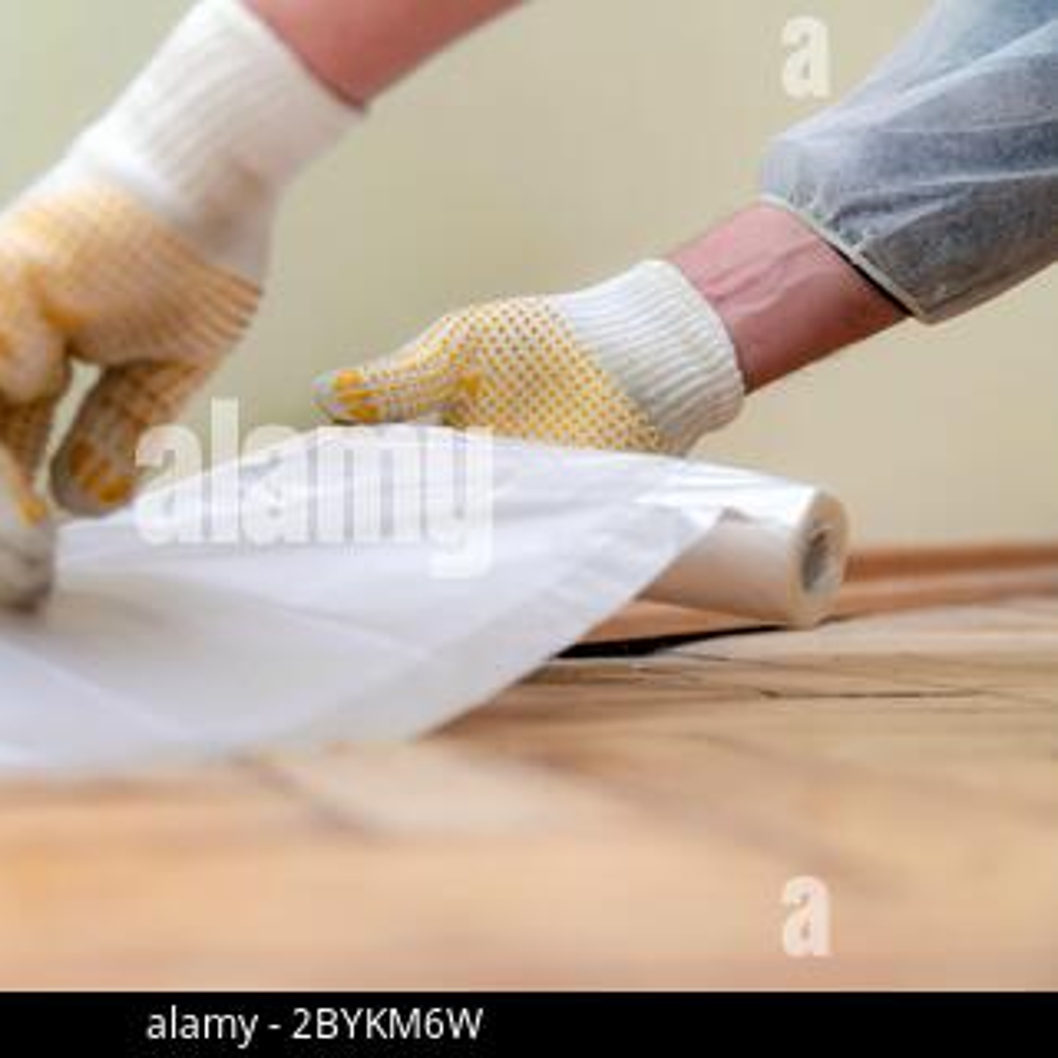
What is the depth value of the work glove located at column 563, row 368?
123.0cm

